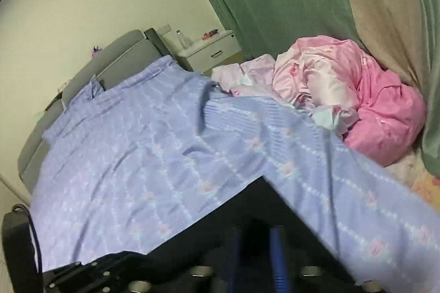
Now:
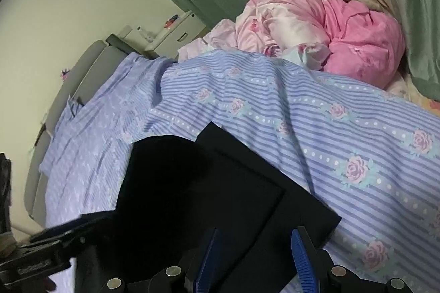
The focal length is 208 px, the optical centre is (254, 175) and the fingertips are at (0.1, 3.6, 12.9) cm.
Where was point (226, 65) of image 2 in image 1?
[280, 122]
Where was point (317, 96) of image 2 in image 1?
[357, 182]
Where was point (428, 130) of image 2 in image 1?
[430, 228]
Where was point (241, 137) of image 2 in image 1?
[288, 199]
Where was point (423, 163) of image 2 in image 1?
[421, 253]
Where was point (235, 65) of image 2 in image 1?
[289, 126]
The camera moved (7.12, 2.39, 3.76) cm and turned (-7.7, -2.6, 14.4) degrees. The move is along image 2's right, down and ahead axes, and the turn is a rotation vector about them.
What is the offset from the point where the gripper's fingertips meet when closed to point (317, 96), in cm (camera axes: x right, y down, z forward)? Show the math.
Same point in image 1: (357, 182)
Lens distortion: too large to triangulate
Estimated depth ≈ 19.7 cm
Right of the camera ≈ 6.5 cm
Down from the camera ≈ -8.2 cm
Offset = (right, down, depth) − fingertips = (6.5, -8.2, 19.7) − (0.1, 3.6, 12.9) = (6.4, -11.8, 6.8) cm
Between the fingers? no
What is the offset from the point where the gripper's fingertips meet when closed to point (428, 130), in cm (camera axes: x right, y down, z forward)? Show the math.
Same point in image 1: (430, 228)
Lens distortion: too large to triangulate
Estimated depth ≈ 12.8 cm
Right of the camera ≈ 14.8 cm
Down from the camera ≈ -3.8 cm
Offset = (right, down, depth) − fingertips = (14.8, -3.8, 12.8) − (0.1, 3.6, 12.9) = (14.7, -7.4, -0.1) cm
Between the fingers? no
